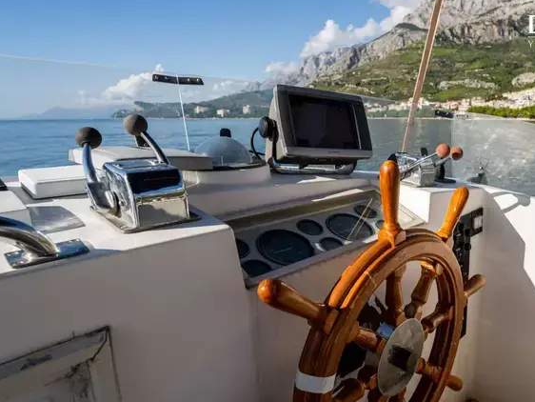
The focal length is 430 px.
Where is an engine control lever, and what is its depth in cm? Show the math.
Location: (91, 178)
Edges: (83, 128), (106, 212)
Size in the image = sqrt((106 - 83)^2 + (212 - 128)^2) = 87 px
Actual size ≈ 18.0 cm
Depth = focal length * actual size / size in the image = 430 * 18.0 / 87 = 89.0 cm
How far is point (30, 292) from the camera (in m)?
0.645
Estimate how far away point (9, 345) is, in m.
0.637
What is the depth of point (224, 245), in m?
0.843
